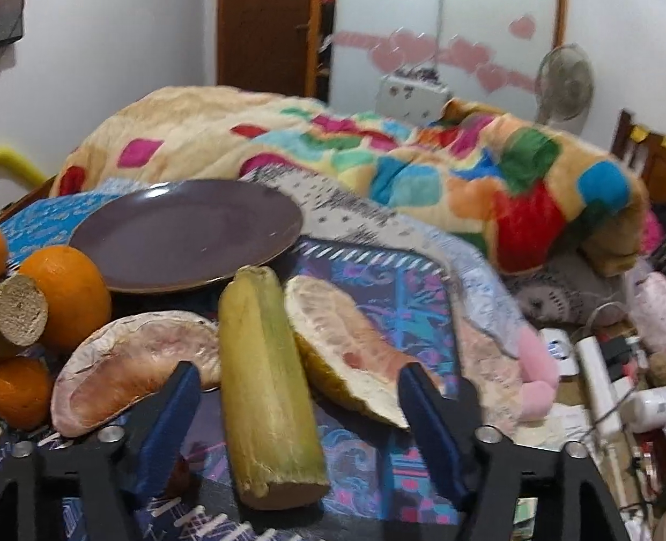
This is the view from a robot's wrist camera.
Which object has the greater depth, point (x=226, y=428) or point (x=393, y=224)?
Point (x=393, y=224)
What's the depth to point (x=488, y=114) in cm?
73.0 cm
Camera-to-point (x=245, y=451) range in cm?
9.8 cm
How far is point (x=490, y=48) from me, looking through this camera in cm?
148.4 cm
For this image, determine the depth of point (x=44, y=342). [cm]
12.1 cm
